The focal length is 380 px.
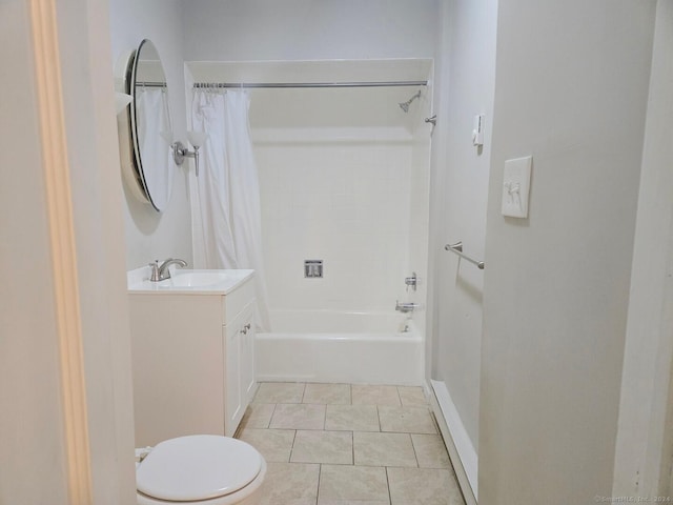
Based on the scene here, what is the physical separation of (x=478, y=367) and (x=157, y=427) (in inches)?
57.1

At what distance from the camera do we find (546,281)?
71 centimetres

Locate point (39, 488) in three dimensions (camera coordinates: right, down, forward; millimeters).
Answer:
(-349, 277, 445)

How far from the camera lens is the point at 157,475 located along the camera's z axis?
1.06m

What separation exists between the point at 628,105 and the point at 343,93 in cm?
282

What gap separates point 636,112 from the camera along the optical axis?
0.48 metres

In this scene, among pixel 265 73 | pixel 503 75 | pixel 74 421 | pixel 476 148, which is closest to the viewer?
pixel 74 421

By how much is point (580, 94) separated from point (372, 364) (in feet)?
7.04

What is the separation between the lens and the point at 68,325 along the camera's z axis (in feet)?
1.45

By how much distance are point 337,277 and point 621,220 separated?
9.26 feet

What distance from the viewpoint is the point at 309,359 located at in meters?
2.51

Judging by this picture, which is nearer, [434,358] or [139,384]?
[139,384]

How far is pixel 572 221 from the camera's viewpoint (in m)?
0.63

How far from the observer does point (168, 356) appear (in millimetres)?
1685

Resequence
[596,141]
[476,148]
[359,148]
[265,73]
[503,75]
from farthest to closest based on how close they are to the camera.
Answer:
[359,148]
[265,73]
[476,148]
[503,75]
[596,141]

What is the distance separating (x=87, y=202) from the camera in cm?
46

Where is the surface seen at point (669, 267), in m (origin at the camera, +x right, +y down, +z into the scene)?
(0.36, 0.02, 0.41)

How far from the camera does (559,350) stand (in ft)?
2.18

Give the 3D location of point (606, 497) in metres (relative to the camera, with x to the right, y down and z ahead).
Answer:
(0.39, 0.35, 0.54)

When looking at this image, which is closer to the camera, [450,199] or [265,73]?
[450,199]

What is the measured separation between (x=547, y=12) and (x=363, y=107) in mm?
2529

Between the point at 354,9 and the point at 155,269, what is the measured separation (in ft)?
6.28

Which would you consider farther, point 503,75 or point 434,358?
point 434,358
